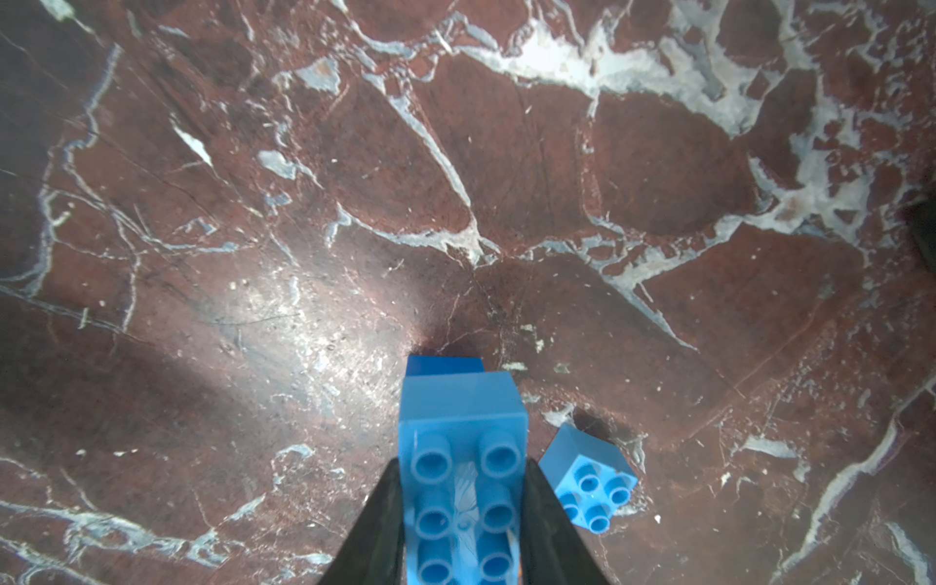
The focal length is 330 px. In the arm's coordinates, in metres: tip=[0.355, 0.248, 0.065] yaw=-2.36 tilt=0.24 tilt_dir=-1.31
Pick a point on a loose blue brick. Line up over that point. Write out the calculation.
Loose blue brick: pixel (581, 456)
Going straight down, the gripper lands at: (462, 475)
Error right in the picture ≈ 0.055 m
Error up in the picture ≈ -0.027 m (measured parallel to the ground, though from here the point appears above the landing spot)
Picture right, in the arm's axes = (cos(yaw), sin(yaw)) = (cos(-2.36), sin(-2.36)) = (-0.710, -0.704)
Picture up, in the arm's axes = (-sin(yaw), cos(yaw)) = (0.704, -0.710)
Move = error right * picture right + error up * picture up = 0.055 * (-0.710, -0.704) + (-0.027) * (0.704, -0.710) = (-0.058, -0.020) m
New position = tip + move = (0.355, 0.248) + (-0.058, -0.020) = (0.297, 0.228) m
Length of the move = sqrt((-0.058)^2 + (-0.020)^2) = 0.061 m
Lined up before the move (within 0.02 m)? 0.061 >= 0.02, so no
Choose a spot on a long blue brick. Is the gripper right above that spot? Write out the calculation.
Long blue brick: pixel (456, 399)
Going straight down, the gripper lands at: (462, 475)
Error right in the picture ≈ -0.002 m
Error up in the picture ≈ 0.026 m
Picture right, in the arm's axes = (cos(yaw), sin(yaw)) = (cos(-2.36), sin(-2.36)) = (-0.710, -0.704)
Picture up, in the arm's axes = (-sin(yaw), cos(yaw)) = (0.704, -0.710)
Move = error right * picture right + error up * picture up = -0.002 * (-0.710, -0.704) + 0.026 * (0.704, -0.710) = (0.020, -0.017) m
New position = tip + move = (0.355, 0.248) + (0.020, -0.017) = (0.375, 0.231) m
Length of the move = sqrt(0.020^2 + (-0.017)^2) = 0.026 m
Lined up (within 0.02 m)? 0.026 >= 0.02, so no
